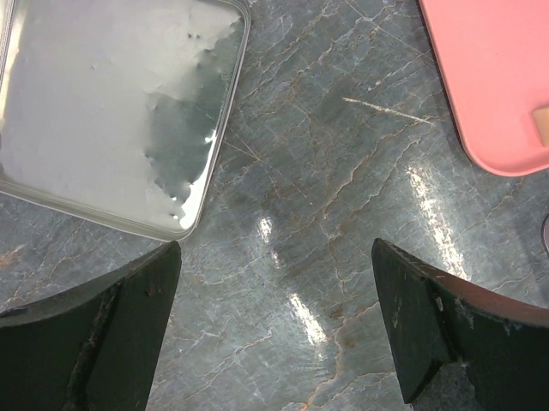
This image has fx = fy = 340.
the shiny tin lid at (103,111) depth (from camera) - 252 millimeters.
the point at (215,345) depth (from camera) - 266 millimeters.
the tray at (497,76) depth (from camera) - 232 millimeters.
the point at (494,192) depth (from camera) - 242 millimeters.
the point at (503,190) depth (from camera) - 241 millimeters.
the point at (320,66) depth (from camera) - 242 millimeters.
